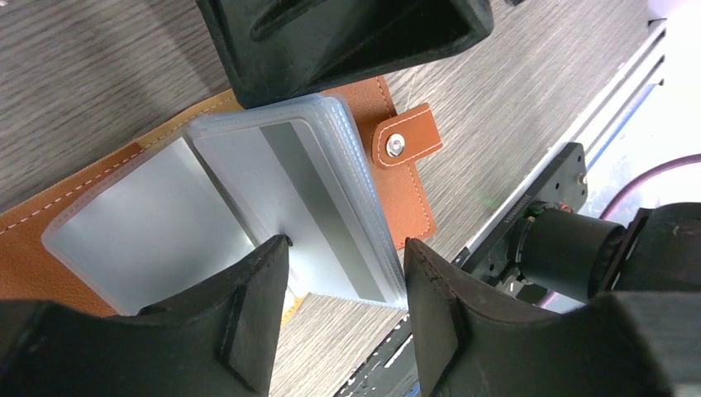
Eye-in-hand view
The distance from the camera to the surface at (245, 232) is 15 centimetres.
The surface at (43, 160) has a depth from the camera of 11 centimetres.
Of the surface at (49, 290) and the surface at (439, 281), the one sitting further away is the surface at (49, 290).
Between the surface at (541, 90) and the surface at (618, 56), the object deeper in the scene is the surface at (618, 56).
